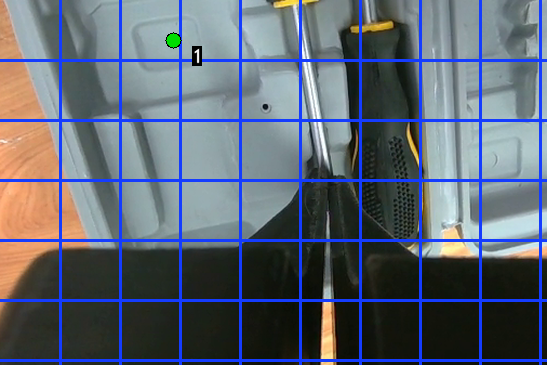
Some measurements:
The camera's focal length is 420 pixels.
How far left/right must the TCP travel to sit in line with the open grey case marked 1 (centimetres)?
Probably 5.1 cm to the left.
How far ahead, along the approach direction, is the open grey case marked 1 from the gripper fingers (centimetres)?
Still 2.8 cm.
